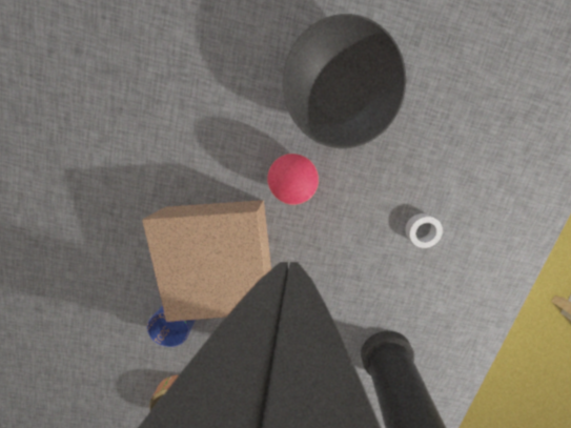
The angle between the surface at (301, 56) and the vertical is 31°.
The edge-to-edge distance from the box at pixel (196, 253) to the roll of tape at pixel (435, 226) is 21.2cm.
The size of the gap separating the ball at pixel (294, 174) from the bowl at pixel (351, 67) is 2.7cm.
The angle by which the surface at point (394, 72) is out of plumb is 25°.
